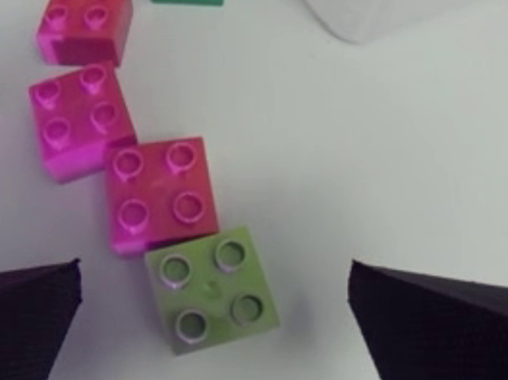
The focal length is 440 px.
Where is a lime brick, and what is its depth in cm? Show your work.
Location: (221, 296)
Edge pixels: (157, 305), (263, 275)
Span in pixels = √((263 − 157)² + (305 − 275)²) = 110 px
Real span ≈ 3.1 cm
Distance from the camera = focal length × real span / span in pixels = 440 × 3.1 / 110 = 12.4 cm
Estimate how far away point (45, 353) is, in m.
0.083
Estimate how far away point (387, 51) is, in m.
0.183
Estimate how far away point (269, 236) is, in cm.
14.6
